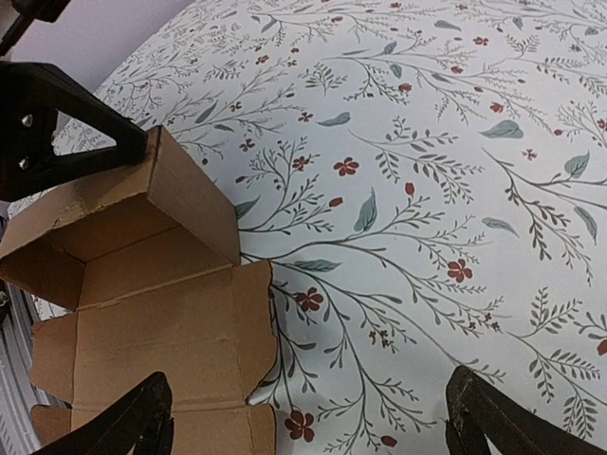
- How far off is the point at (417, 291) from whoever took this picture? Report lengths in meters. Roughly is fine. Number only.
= 0.17
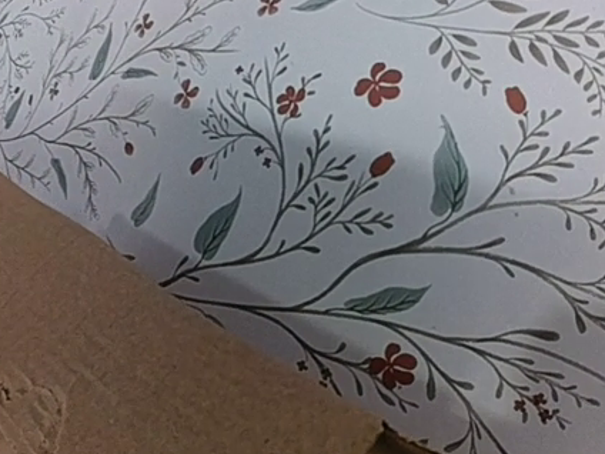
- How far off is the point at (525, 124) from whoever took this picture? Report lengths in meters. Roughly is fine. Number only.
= 0.14
